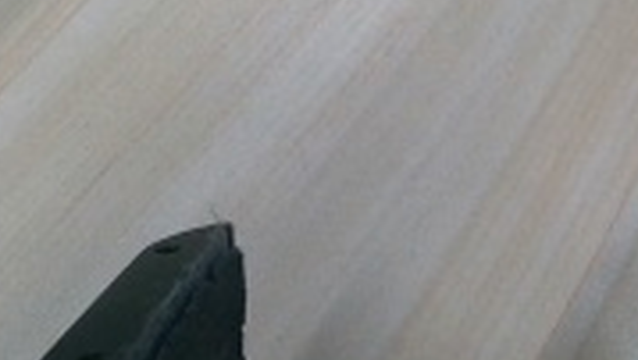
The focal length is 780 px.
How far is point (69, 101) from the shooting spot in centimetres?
15.0

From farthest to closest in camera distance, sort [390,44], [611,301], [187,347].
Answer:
[390,44]
[611,301]
[187,347]

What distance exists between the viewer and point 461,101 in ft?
0.470

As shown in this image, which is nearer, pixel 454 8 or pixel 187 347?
pixel 187 347

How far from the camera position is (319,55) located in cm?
14.9

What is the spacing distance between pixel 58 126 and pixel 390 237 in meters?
0.064

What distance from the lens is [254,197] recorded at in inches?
5.50

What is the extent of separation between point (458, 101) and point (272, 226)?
41 millimetres

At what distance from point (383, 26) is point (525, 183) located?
0.041 m

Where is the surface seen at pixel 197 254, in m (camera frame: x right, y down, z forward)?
(-0.013, 0.008, 0.087)

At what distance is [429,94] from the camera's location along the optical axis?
0.474 feet

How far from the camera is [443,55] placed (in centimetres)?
14.7

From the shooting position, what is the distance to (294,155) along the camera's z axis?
14.2cm

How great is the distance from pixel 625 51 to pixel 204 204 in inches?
3.31

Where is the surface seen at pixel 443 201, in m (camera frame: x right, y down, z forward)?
(0.022, 0.004, 0.136)

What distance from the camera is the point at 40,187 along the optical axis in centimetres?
14.4

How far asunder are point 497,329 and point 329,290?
0.029m

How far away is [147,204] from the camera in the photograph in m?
0.141

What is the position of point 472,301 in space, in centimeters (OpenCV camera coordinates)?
(2.6, 2.1, 12.9)

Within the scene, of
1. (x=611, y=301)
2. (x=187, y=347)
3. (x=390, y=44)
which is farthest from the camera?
(x=390, y=44)

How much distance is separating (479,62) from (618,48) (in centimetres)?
2.7

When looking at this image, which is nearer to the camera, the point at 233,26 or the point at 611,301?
the point at 611,301

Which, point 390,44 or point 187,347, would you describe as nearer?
point 187,347
